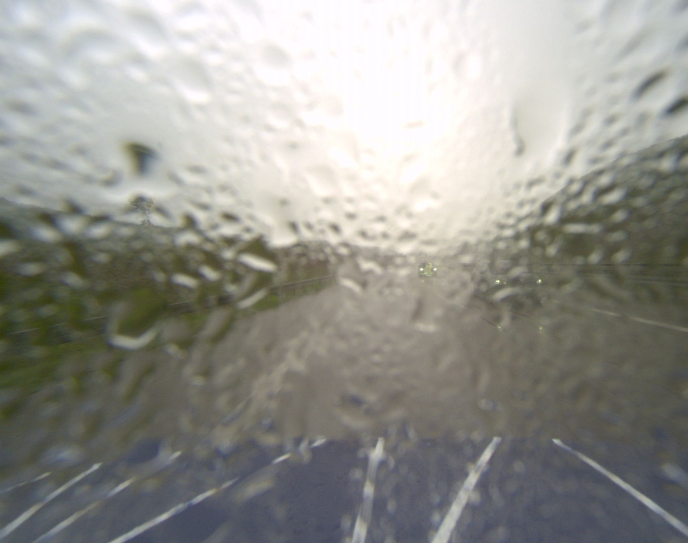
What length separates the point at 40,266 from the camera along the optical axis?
1242 cm

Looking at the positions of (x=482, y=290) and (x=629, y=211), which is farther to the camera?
(x=629, y=211)

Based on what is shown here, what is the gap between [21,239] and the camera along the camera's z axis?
57.5m

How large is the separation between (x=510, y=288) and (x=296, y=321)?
7.56 m

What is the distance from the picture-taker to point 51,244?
202ft

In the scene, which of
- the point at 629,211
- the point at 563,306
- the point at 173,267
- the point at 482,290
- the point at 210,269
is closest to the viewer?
the point at 563,306

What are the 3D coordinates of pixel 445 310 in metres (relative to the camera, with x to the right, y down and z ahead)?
(3.55, 1.34, 11.41)

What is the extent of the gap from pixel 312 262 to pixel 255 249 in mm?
12365

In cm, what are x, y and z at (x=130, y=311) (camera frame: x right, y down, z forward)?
(-701, 132, 1234)

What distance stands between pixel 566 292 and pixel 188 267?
22.1m

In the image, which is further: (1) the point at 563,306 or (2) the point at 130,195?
(2) the point at 130,195

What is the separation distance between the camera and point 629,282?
1408cm

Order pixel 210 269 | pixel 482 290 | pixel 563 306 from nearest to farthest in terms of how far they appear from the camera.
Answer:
1. pixel 563 306
2. pixel 482 290
3. pixel 210 269

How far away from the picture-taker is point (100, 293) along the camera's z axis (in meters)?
12.5

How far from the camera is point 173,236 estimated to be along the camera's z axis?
33277mm

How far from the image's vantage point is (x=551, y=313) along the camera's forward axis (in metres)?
9.59

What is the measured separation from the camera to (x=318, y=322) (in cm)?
1010

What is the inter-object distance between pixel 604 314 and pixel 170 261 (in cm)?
1908

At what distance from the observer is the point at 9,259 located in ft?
39.5

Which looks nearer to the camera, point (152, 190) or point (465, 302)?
point (465, 302)

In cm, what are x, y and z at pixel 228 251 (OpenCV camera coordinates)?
(-866, -158, 2759)

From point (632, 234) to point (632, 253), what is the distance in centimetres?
1386

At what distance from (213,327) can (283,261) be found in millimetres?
25943
